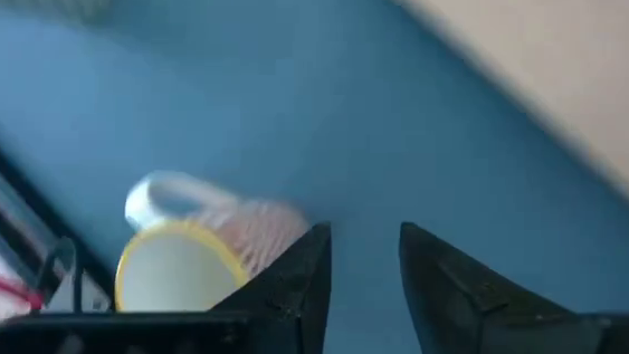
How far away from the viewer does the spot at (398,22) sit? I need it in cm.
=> Roughly 22.5 centimetres from the viewpoint.
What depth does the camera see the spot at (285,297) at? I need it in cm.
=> Somewhere near 6.3 centimetres.
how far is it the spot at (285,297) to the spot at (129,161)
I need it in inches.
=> About 11.9 inches apart.
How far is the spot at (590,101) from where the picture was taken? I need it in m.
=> About 0.164 metres.
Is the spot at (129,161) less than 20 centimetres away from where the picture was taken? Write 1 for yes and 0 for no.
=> 0
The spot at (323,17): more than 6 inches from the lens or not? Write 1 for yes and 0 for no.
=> 1
